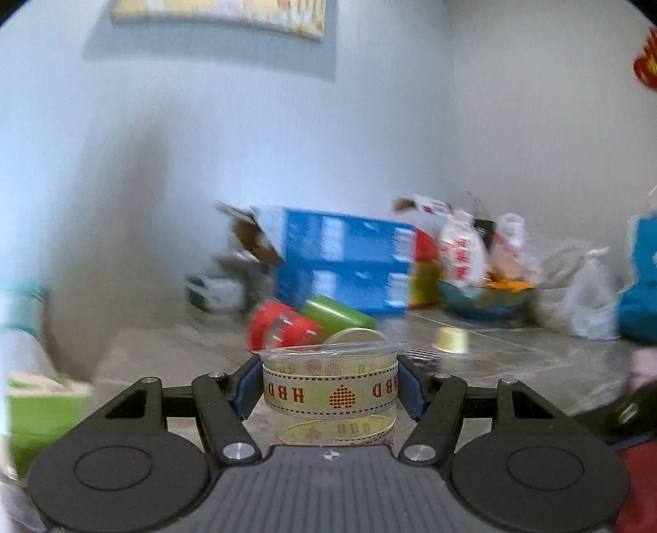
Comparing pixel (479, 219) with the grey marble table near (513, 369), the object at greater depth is pixel (479, 219).
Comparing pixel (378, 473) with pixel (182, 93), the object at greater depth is pixel (182, 93).
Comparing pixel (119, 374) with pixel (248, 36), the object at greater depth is pixel (248, 36).
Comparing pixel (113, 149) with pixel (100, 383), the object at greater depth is pixel (113, 149).
